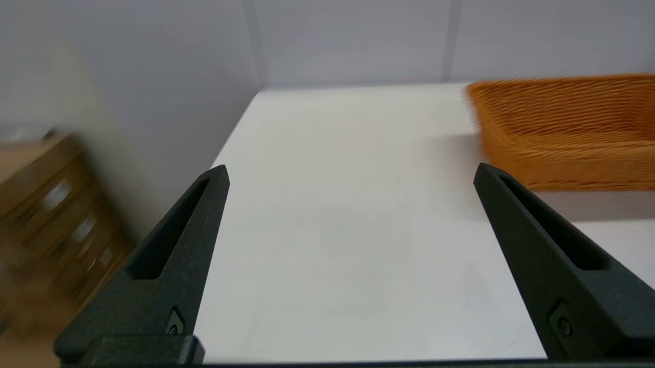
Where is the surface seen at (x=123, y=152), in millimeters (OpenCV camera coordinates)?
(-580, -100, 909)

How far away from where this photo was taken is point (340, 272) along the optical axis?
350 mm

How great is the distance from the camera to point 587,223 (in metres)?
0.382

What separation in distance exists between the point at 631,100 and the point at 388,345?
0.519 metres

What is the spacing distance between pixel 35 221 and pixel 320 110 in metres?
0.763

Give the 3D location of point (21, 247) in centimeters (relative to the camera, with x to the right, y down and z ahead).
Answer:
(-73.8, 13.9, 77.6)

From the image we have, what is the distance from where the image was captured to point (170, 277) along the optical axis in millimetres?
75

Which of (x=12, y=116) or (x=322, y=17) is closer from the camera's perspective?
(x=322, y=17)

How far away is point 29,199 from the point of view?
2.604ft

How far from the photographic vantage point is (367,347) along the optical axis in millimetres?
288

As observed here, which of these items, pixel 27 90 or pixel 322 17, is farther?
pixel 27 90

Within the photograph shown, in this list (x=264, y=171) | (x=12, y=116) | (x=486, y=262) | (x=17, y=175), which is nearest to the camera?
(x=486, y=262)

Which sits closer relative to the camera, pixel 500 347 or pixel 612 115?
pixel 500 347

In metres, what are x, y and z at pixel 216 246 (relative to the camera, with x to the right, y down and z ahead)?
(-0.136, 0.068, 0.388)

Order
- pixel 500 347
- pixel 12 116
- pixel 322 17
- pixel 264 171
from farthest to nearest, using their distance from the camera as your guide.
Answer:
pixel 12 116 > pixel 322 17 > pixel 264 171 > pixel 500 347

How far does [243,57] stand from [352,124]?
1.004ft

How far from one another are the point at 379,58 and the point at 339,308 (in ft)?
1.816

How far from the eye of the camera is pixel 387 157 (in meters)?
0.509

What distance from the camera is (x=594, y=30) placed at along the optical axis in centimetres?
64.3

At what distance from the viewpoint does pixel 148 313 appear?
0.067 meters

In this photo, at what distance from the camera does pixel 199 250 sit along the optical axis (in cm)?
9.2

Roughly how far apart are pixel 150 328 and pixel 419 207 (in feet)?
1.259

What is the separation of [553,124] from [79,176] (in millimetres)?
1141
